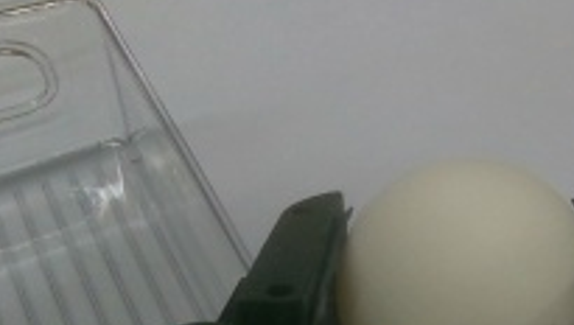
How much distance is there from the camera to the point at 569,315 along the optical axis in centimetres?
6.6

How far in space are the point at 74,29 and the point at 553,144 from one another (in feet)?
0.711

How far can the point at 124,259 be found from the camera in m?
0.248

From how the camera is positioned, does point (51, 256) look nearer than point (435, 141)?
Yes

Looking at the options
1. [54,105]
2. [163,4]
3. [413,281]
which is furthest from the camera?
[163,4]

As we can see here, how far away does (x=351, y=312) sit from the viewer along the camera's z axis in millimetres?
85

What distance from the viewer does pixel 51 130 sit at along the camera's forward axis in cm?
26.7

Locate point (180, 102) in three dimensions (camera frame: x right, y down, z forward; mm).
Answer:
(-47, -27, 300)

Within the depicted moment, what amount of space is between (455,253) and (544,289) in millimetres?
11

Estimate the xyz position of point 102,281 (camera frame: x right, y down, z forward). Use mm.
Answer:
(-68, 45, 242)

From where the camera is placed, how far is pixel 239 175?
0.900ft

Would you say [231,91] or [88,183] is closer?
[88,183]

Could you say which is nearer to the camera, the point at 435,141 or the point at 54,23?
the point at 54,23

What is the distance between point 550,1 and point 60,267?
307 millimetres

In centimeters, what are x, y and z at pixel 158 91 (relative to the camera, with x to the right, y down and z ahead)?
(-5.8, -3.3, 30.3)

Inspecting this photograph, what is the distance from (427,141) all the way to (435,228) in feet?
0.740

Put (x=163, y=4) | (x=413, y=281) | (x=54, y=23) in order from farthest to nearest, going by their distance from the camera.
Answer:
(x=163, y=4)
(x=54, y=23)
(x=413, y=281)

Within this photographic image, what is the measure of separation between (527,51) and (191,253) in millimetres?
217

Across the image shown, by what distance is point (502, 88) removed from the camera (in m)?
0.313

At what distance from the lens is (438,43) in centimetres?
33.3

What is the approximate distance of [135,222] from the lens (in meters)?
0.258

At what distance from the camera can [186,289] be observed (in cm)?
24.0
